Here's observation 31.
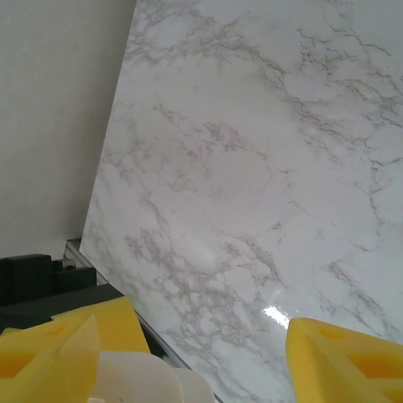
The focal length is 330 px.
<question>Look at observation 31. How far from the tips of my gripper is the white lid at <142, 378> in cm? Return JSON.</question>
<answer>{"value_cm": 1.8}</answer>
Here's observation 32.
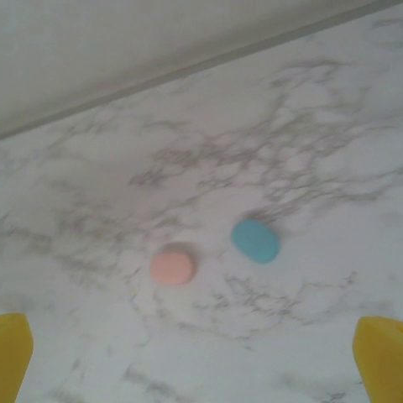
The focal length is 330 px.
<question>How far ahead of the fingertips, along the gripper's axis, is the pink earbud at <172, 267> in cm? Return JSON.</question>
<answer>{"value_cm": 27.4}</answer>
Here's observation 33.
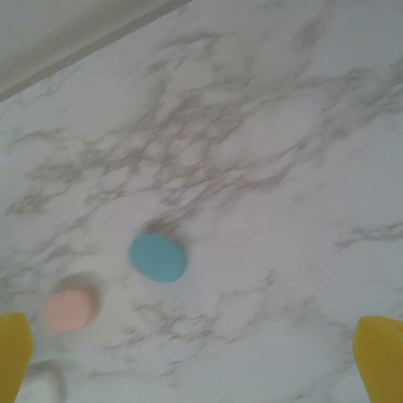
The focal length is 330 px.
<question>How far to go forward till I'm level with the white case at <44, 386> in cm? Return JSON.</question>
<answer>{"value_cm": 16.3}</answer>
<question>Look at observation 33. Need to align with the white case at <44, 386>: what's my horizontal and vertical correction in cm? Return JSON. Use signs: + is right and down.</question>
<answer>{"right_cm": -16.0, "down_cm": 26.0}</answer>
